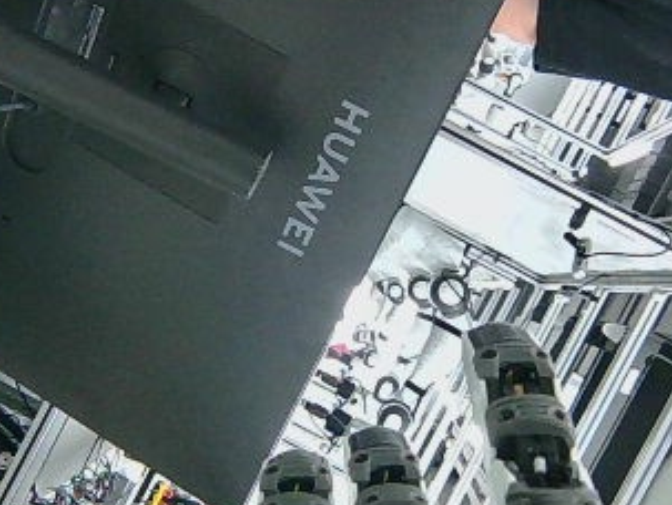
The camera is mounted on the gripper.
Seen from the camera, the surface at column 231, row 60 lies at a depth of 63.7 cm.
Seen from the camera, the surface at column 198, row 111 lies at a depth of 65.0 cm.
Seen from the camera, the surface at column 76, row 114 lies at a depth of 58.4 cm.
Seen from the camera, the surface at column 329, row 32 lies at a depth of 61.6 cm.
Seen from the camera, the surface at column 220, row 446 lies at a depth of 71.4 cm.
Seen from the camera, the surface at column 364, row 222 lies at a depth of 64.2 cm.
